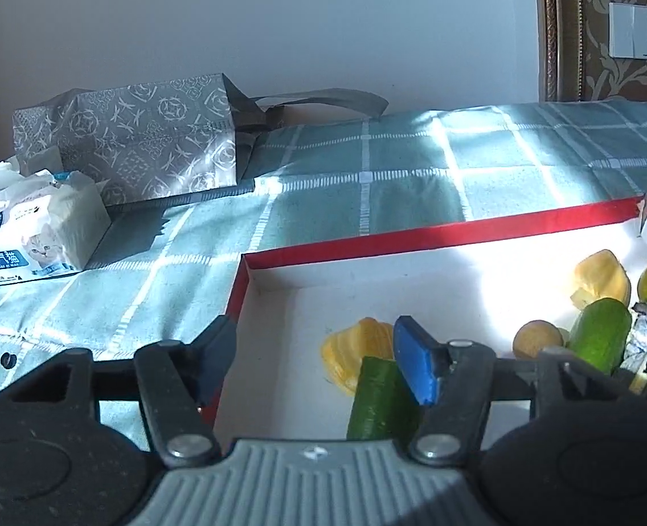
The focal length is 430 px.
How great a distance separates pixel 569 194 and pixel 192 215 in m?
0.357

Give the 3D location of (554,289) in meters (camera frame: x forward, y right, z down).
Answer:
(0.248, 0.151, 0.020)

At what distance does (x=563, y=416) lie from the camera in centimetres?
6.4

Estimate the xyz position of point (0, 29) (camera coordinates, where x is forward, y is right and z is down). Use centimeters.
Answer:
(57.6, -66.3, -45.5)

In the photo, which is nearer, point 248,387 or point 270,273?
point 248,387

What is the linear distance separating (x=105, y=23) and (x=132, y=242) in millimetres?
489

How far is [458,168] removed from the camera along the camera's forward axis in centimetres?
39.3

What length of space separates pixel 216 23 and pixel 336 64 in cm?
20.9

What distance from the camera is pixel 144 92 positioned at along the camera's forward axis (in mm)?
376

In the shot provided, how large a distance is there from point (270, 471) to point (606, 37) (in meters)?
0.711

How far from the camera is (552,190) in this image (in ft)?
1.126

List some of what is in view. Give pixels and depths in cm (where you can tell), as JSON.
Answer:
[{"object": "round longan", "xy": [536, 341]}, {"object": "tissue pack", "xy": [35, 229], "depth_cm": 32.0}, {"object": "grey bag", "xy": [129, 143], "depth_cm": 40.8}]

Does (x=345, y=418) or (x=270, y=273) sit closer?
(x=345, y=418)

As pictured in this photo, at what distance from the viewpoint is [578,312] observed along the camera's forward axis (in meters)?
0.231

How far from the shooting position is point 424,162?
411 mm

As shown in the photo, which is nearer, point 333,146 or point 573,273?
point 573,273

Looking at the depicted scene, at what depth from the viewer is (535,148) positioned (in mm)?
407

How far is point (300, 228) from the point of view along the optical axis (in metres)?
0.358
